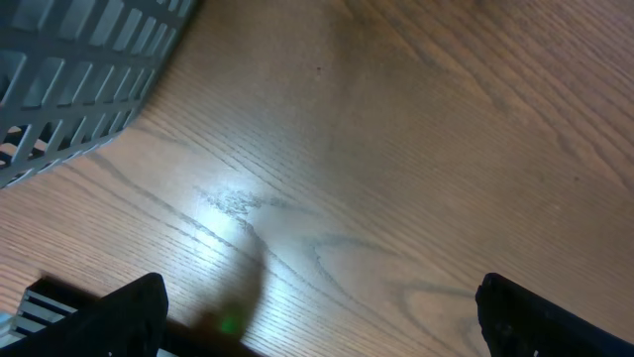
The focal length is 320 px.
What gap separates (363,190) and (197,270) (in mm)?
199

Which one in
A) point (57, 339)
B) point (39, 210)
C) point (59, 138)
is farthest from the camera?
point (39, 210)

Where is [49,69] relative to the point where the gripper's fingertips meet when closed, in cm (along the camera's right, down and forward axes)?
(-12.0, -8.3, 4.8)

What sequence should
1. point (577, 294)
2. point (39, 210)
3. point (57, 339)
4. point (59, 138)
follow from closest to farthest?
1. point (57, 339)
2. point (59, 138)
3. point (39, 210)
4. point (577, 294)

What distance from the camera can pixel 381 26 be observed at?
300 mm

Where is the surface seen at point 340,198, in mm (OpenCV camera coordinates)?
(22, 21, 336)

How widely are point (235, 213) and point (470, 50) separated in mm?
284

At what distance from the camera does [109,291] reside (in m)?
0.352

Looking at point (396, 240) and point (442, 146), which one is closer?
point (442, 146)

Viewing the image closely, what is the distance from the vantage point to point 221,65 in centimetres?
30.3

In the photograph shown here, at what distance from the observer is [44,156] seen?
17.8cm

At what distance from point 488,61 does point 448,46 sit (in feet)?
0.144

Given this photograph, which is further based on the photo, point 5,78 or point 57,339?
point 5,78

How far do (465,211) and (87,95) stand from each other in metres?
0.342

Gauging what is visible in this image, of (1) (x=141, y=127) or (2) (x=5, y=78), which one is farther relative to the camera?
(1) (x=141, y=127)

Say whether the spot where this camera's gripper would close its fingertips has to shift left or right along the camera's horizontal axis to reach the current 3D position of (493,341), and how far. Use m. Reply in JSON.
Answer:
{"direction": "right", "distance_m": 0.047}

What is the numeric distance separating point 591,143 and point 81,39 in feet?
1.432

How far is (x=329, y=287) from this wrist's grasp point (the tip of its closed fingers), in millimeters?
278

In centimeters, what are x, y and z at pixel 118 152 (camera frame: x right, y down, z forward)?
(-20.0, -2.7, 31.8)

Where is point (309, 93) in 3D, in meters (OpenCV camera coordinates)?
(-0.009, -0.082, 0.311)

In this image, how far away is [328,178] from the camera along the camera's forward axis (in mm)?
331

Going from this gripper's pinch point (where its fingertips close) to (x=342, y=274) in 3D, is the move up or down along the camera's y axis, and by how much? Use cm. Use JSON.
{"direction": "down", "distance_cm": 7.1}

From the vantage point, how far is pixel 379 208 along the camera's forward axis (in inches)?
13.38

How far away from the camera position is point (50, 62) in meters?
0.141

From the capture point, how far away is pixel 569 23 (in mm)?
304

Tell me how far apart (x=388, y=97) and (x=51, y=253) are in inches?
15.33

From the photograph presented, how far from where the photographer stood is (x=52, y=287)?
34.6 cm
